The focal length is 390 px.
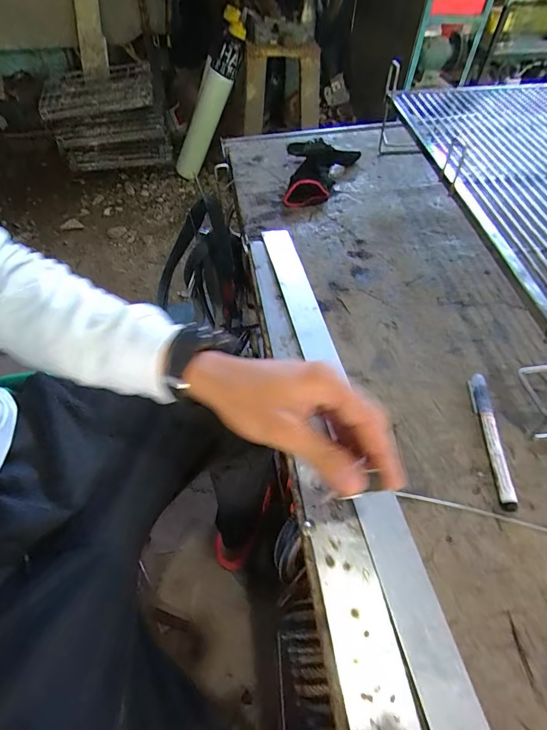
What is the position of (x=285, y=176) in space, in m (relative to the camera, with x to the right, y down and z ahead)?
(0.021, -0.332, 0.679)

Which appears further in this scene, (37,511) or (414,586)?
(37,511)

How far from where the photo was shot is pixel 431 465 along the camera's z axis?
1.184 ft

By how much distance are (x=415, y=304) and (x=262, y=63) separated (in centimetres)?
170.0

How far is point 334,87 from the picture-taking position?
2.05 metres

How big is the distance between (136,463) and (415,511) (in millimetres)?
314

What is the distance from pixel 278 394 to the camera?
0.867 ft

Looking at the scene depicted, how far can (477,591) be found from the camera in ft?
0.98

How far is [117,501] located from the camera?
1.398 feet

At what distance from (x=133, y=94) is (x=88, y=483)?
2.36 m

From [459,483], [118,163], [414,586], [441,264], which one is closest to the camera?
[414,586]

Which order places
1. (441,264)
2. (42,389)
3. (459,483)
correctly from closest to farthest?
(459,483)
(42,389)
(441,264)

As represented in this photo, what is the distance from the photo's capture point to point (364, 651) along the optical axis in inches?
10.83

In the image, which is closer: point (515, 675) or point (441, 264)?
point (515, 675)

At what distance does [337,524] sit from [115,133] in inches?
99.90

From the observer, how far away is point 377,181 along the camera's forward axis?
0.69 m

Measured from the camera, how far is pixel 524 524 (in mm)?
327

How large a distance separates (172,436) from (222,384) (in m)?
0.26

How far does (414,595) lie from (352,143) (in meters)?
0.80

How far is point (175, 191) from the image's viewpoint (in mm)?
2213

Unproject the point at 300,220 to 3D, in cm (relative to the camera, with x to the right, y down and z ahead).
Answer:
(4.3, -22.9, 61.0)

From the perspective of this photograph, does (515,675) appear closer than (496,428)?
Yes

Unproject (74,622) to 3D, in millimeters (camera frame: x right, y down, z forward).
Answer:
(-174, 226, 338)
